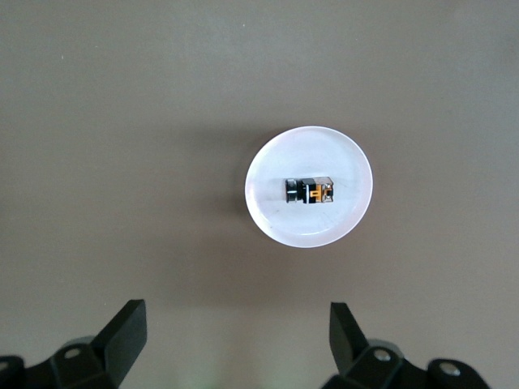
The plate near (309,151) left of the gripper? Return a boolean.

False

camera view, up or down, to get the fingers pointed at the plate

Up

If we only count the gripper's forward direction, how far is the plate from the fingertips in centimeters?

30.1 centimetres

